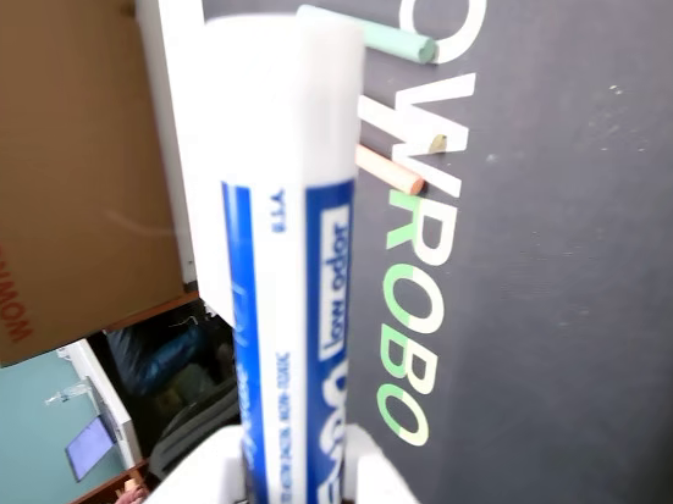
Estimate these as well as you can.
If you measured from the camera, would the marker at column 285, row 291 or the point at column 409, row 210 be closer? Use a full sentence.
For the marker at column 285, row 291 versus the point at column 409, row 210, closer to the camera is the marker at column 285, row 291.
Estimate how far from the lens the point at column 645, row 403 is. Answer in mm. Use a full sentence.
The estimated depth of the point at column 645, row 403 from the camera is 157 mm.
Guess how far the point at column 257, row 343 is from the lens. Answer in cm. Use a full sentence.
From where the picture was taken, the point at column 257, row 343 is about 7.0 cm away.
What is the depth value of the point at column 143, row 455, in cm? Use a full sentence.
From the lens, the point at column 143, row 455 is about 156.0 cm away.
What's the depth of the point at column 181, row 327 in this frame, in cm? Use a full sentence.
Looking through the camera, the point at column 181, row 327 is about 154.9 cm away.
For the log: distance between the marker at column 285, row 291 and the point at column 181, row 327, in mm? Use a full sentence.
The point at column 181, row 327 lies at a distance from the marker at column 285, row 291 of about 1612 mm.
